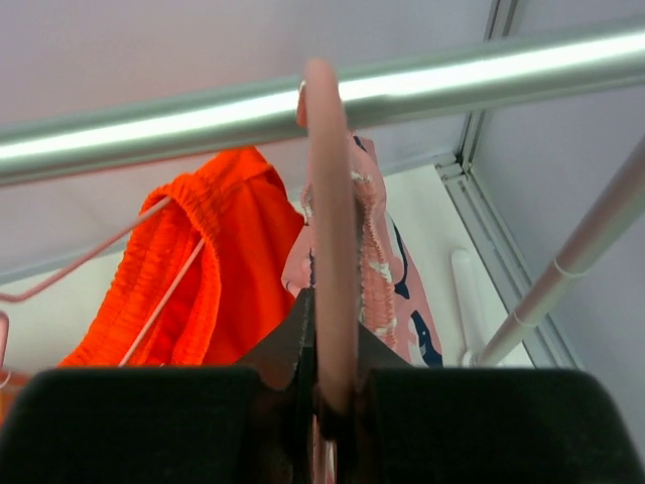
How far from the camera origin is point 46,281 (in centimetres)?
71.7

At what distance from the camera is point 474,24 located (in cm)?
54.3

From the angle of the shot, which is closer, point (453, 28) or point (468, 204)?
point (453, 28)

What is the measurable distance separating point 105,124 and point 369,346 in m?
0.105

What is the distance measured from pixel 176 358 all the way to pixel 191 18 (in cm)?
37.2

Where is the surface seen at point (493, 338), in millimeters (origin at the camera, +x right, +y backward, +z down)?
(184, -432, 101)

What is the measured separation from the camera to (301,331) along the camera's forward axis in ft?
0.329

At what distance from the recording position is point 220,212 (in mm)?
331

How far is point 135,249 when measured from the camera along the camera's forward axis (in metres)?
0.312

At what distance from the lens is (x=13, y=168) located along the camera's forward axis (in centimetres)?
12.6

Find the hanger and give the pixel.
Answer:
[331,202]

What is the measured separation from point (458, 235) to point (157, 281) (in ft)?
1.656

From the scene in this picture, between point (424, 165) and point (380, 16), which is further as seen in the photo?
point (424, 165)

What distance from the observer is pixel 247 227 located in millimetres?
375

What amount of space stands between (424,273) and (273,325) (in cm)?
29.4

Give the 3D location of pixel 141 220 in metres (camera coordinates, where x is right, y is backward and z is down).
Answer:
(-0.135, -0.286, -0.019)

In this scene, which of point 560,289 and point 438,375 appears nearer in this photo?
point 438,375

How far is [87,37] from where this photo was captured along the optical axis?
434 mm
